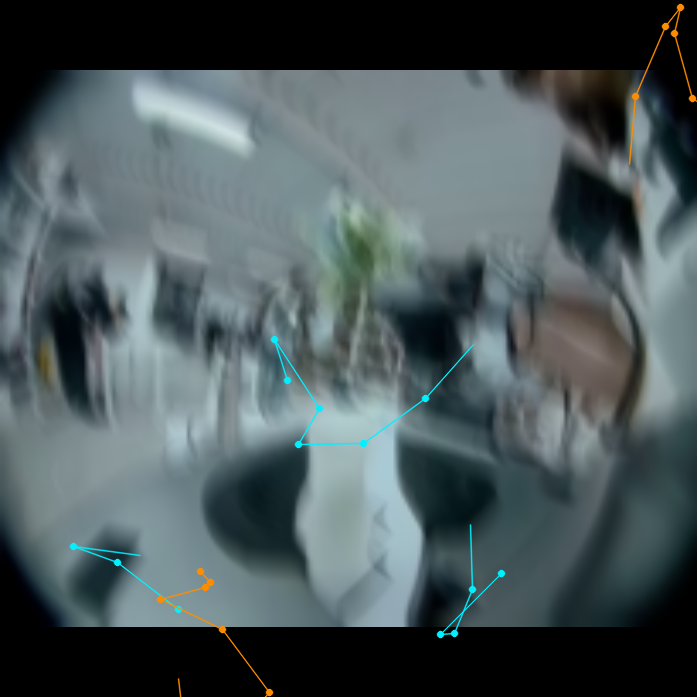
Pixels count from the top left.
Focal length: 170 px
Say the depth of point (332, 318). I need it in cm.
30.8
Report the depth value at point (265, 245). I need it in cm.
328.3
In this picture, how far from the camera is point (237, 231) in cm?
276.6
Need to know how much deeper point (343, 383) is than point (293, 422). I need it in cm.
274.3
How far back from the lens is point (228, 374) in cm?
22.8
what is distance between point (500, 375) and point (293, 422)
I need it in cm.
52.7
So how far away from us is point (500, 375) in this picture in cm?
10.7
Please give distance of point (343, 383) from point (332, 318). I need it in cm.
302.0
